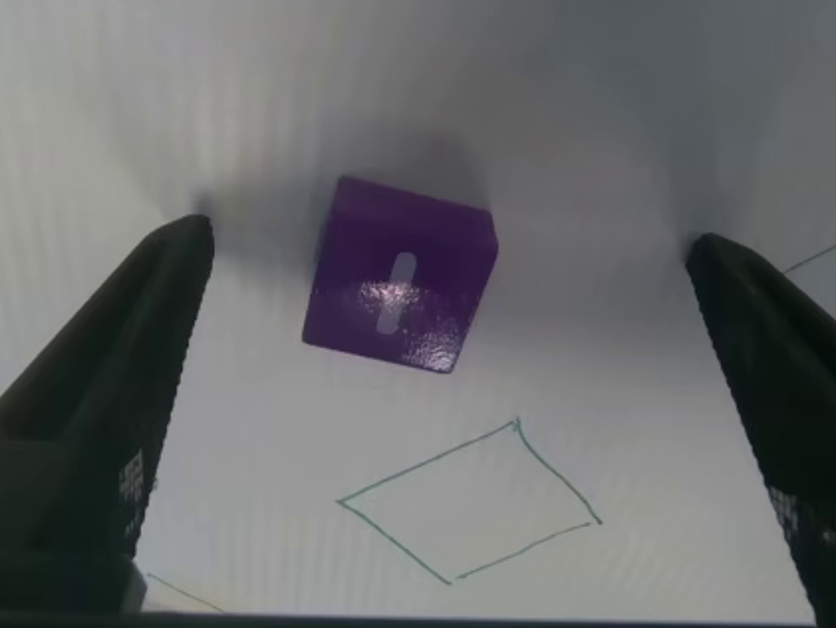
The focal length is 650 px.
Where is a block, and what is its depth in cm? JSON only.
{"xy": [408, 257], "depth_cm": 11.1}
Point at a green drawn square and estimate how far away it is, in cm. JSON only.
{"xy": [481, 501], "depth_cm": 16.6}
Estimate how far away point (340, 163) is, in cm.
11.9
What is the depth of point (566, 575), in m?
0.180
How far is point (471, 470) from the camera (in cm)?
16.0
